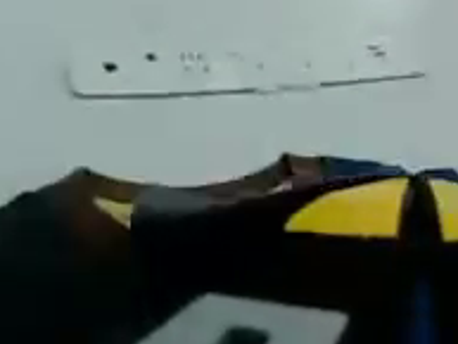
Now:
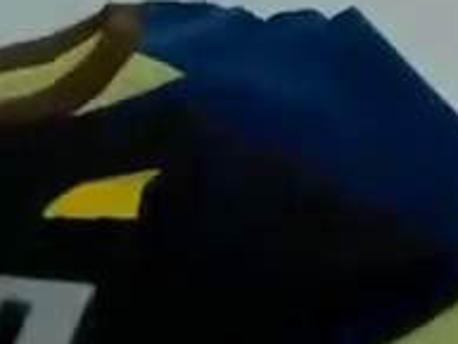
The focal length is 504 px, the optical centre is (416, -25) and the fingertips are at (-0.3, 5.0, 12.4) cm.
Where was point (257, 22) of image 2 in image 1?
[412, 179]
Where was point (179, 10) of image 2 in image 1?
[352, 167]
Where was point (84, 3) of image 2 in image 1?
[261, 152]
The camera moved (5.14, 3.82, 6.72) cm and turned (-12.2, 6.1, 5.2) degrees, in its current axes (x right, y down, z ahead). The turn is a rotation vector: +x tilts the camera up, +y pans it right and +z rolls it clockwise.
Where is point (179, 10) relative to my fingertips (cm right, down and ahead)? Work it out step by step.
Match in image 1: (352, 167)
Lens distortion: too large to triangulate
Depth ≈ 22.2 cm
Right of the camera ≈ -11.4 cm
Down from the camera ≈ 1.7 cm
From the fingertips = (right, down, depth) - fingertips = (-11.4, 1.7, 22.2) - (-0.3, 5.0, 12.4) = (-11.1, -3.3, 9.8) cm
Between the fingers? no
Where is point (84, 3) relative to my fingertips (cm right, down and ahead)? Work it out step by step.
Match in image 1: (261, 152)
Lens distortion: too large to triangulate
Depth ≈ 21.0 cm
Right of the camera ≈ -16.5 cm
Down from the camera ≈ 1.4 cm
From the fingertips = (right, down, depth) - fingertips = (-16.5, 1.4, 21.0) - (-0.3, 5.0, 12.4) = (-16.2, -3.6, 8.6) cm
Between the fingers? no
